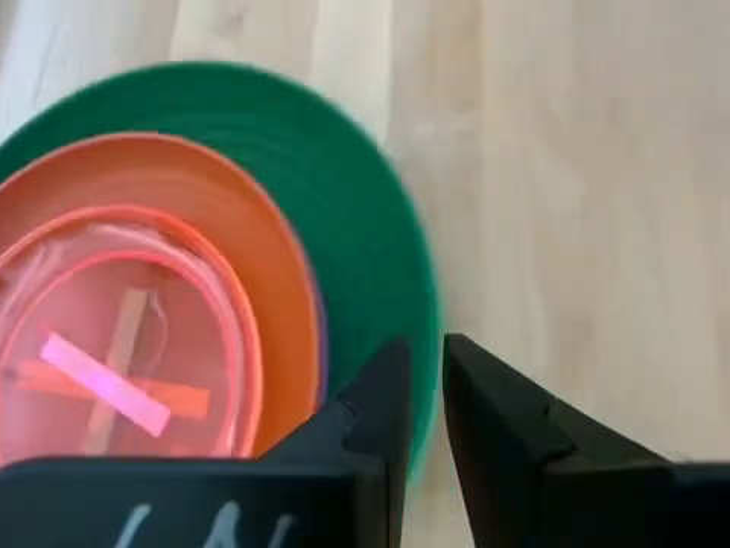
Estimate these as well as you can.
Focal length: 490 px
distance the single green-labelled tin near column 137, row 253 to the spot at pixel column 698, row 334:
not visible
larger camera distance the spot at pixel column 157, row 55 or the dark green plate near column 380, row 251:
the spot at pixel column 157, row 55
